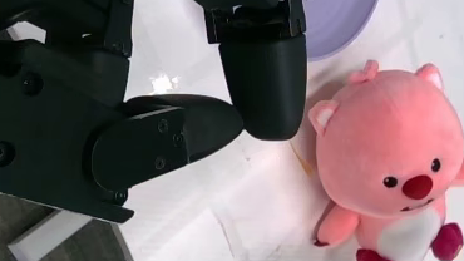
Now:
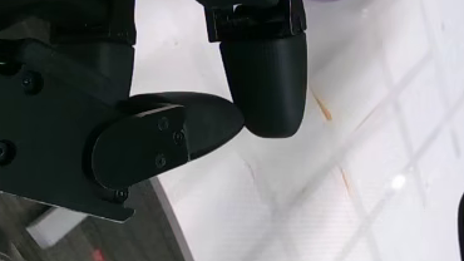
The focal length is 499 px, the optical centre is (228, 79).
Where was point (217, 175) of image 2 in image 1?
[187, 234]
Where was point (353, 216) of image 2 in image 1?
out of view
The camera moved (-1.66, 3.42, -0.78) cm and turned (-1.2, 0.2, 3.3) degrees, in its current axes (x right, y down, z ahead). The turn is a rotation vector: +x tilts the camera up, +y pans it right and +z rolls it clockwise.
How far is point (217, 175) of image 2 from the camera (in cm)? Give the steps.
Match in image 1: (187, 234)
Lens distortion: small
Without the rotation = (187, 234) rotated by (1.2, -0.2, -3.3) degrees = (194, 225)
Shift in y = 225 - 175 = 50 px
Pixels from centre = 225 - 79 = 146 px
Depth = (focal length * move down - pixels from centre * move ahead) / shift = (499 * 3.42 - 146 * (-0.78)) / 50 = (1706.58 - (-113.88)) / 50 = 1820.46 / 50 = 36.4 cm
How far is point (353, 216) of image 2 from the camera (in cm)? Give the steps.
Match in image 1: out of view, so can't triangulate
Depth: about 47.9 cm
